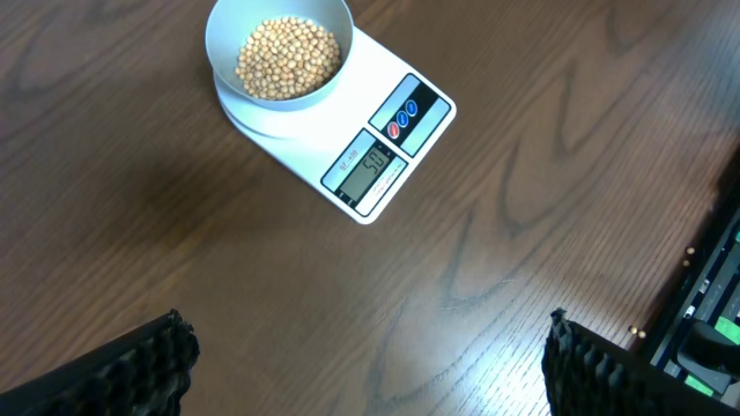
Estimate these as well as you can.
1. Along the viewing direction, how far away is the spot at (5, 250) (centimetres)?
Roughly 34.8 cm.
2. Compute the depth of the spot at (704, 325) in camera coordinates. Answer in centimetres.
Roughly 34.5 cm.
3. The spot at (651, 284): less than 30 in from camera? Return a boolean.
True
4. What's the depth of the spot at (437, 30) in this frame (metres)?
Around 0.404 m.
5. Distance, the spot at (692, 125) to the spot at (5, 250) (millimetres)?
~698 mm
